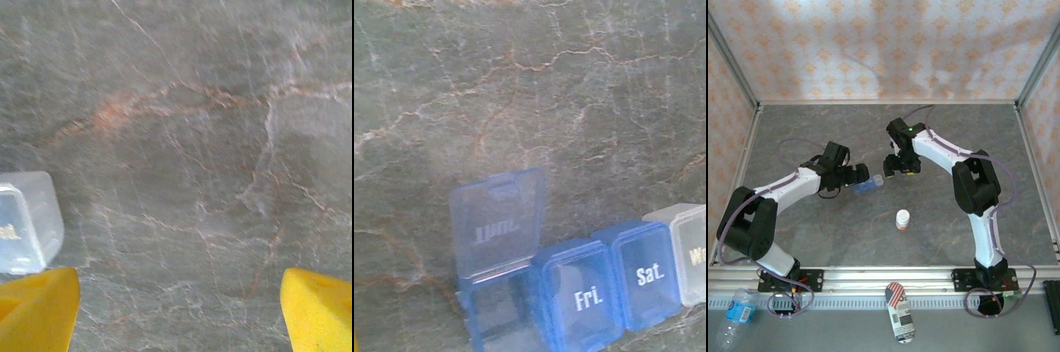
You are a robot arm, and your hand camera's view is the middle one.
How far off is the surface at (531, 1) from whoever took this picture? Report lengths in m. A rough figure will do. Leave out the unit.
0.15
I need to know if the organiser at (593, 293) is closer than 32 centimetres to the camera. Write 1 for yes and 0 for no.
1
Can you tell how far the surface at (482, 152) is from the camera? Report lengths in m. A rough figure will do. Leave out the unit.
0.14
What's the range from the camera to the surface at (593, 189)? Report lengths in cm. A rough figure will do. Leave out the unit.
16
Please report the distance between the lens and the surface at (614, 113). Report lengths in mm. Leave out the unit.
164
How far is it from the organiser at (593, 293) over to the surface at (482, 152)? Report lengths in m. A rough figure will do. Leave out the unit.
0.07
